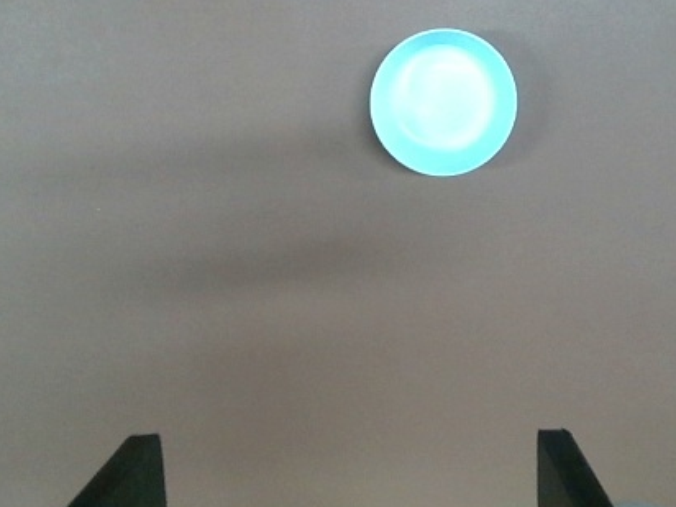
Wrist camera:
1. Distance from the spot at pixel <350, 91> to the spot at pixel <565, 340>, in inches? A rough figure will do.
12 inches.
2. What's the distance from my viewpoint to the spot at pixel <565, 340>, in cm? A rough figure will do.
60 centimetres.
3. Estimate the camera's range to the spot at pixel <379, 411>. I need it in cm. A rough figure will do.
66 centimetres.
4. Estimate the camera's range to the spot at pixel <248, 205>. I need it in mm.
606 millimetres.
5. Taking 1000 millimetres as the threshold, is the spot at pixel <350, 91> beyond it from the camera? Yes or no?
No.
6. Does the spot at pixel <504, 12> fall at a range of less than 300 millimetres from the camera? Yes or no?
No.
